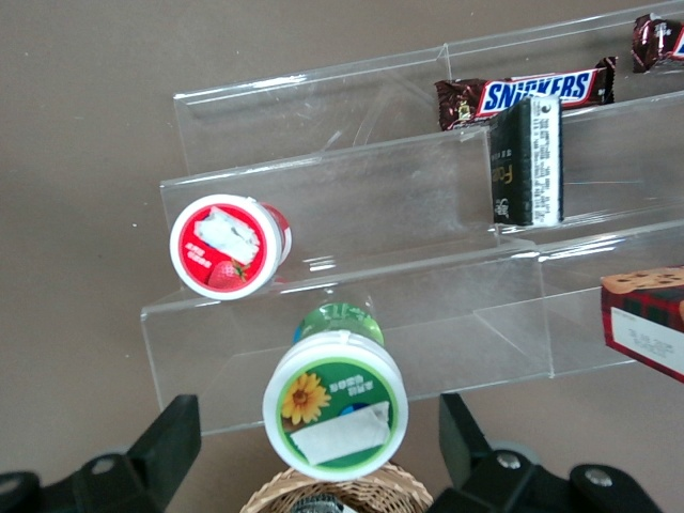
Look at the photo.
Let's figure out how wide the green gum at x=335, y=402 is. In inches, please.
Approximately 2.1 in.
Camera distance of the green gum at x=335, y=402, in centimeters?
Somewhere near 15.3 cm.
